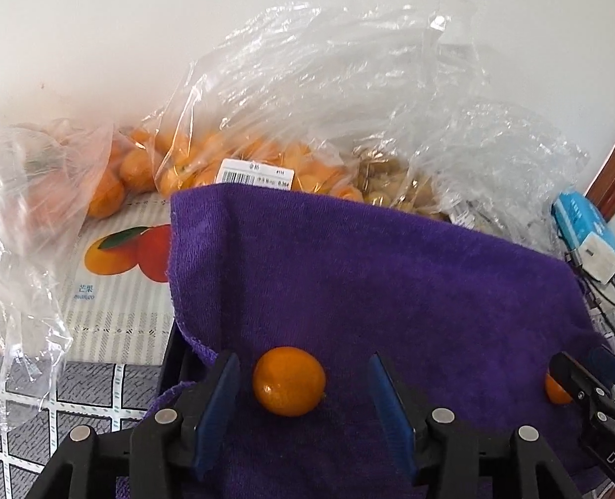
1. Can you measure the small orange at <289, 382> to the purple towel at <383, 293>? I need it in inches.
3.9in.
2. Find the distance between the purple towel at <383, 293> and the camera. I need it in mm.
197mm.
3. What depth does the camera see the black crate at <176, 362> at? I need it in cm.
11.6cm.
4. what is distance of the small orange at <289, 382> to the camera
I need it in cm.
12.2cm.
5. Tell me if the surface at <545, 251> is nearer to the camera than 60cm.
Yes.
